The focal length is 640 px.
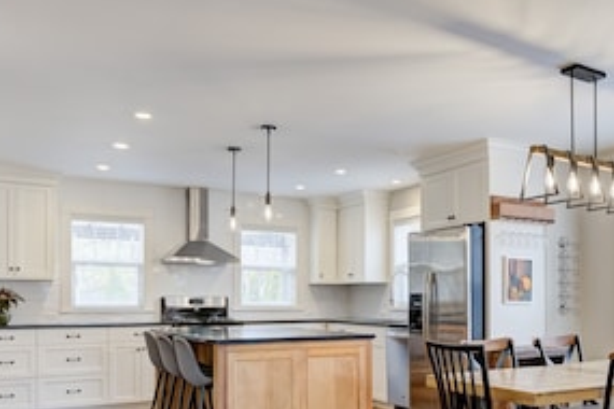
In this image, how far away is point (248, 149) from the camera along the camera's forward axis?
595cm

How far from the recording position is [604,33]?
3097 millimetres

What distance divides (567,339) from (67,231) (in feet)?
18.1

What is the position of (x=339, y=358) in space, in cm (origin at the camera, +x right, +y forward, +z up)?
(24, 455, -112)

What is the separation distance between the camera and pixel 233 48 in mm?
3664

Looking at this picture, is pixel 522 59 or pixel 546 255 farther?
pixel 546 255

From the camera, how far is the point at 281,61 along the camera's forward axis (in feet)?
12.4

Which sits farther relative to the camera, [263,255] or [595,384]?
[263,255]

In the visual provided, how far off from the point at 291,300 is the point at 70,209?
107 inches

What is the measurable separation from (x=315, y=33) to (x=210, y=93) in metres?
1.25

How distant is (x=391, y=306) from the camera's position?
7.61 m

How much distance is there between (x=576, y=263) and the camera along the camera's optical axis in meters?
5.56

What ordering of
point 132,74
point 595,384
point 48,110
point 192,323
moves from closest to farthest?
point 595,384 < point 132,74 < point 48,110 < point 192,323

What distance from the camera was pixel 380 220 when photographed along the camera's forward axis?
7.71m

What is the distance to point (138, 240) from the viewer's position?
7.77 m

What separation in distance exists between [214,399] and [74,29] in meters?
2.27

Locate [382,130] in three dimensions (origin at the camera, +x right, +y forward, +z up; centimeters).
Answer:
(62, 509, 57)

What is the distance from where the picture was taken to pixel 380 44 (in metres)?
3.45

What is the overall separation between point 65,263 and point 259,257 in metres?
2.16

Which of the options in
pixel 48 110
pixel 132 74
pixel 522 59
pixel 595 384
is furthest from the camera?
pixel 48 110

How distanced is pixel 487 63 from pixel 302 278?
529cm

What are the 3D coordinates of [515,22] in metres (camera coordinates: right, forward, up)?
(1.01, 3.06, 0.87)

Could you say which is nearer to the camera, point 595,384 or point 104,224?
point 595,384
